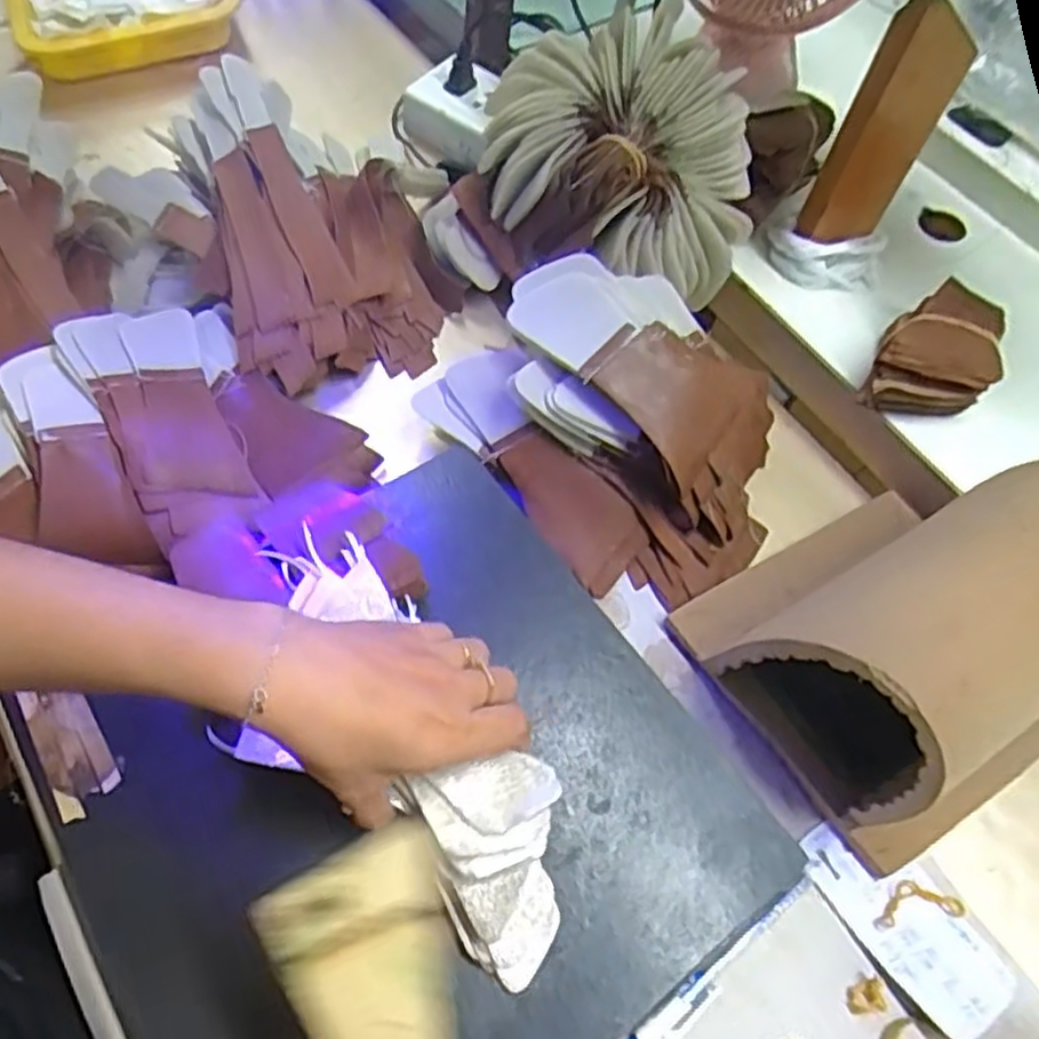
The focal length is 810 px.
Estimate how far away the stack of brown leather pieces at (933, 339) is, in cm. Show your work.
Opposite edges: (866, 375), (1003, 375)
Real span: about 8.8 cm
Span in the image = 1003 - 866 = 137 px
Depth = focal length * real span / span in the image = 810 * 8.8 / 137 = 52.0 cm
